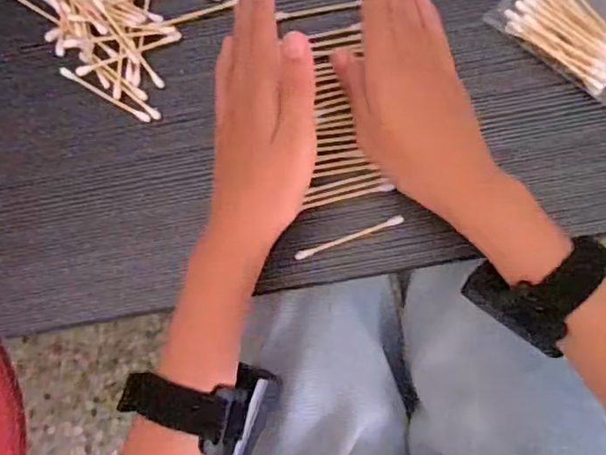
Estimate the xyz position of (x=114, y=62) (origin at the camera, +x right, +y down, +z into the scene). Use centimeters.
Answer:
(-12.4, -10.9, 41.0)

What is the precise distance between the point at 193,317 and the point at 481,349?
0.20 metres

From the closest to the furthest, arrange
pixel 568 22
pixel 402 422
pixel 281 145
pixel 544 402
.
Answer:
pixel 281 145 < pixel 568 22 < pixel 544 402 < pixel 402 422

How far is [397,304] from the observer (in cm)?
44.7

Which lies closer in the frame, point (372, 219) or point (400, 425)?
point (372, 219)

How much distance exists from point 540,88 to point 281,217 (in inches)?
7.42

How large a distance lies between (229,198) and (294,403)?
149 millimetres

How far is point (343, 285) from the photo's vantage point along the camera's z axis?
1.343 feet

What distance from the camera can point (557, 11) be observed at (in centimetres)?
36.3

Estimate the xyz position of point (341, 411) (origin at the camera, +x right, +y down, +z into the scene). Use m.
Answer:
(0.026, 0.121, 0.394)

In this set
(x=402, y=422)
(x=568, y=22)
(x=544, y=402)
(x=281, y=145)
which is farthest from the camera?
(x=402, y=422)

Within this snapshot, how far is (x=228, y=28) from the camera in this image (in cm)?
40.3

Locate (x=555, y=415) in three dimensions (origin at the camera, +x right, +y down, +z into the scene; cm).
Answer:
(17.2, 12.8, 39.5)

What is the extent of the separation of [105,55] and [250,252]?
0.18 meters

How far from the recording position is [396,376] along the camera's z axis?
437mm

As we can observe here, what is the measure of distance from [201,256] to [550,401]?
0.831ft

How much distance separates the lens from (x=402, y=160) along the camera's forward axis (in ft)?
1.07

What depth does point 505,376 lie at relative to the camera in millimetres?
404

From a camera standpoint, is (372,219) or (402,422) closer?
(372,219)

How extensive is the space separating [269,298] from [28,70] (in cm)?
23.1

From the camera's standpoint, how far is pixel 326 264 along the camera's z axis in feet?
1.22

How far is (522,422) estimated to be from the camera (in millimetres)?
398

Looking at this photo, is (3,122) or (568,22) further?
(3,122)
